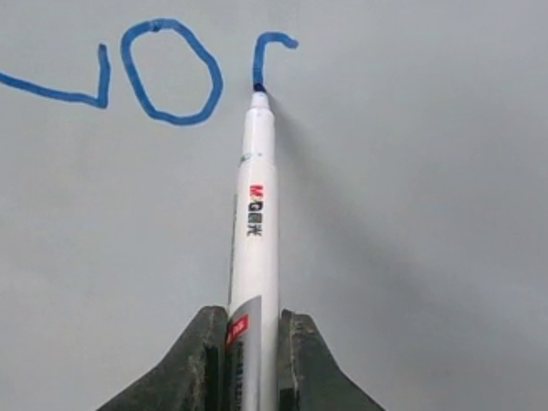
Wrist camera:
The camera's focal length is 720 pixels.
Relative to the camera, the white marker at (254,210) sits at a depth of 0.155 m.
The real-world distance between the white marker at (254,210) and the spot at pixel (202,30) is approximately 0.058 m.
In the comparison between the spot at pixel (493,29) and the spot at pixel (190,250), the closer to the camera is the spot at pixel (493,29).
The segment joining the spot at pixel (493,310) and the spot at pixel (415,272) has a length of 0.036 m.
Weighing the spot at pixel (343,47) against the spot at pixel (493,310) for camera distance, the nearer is the spot at pixel (343,47).
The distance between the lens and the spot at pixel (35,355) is 0.262 m.
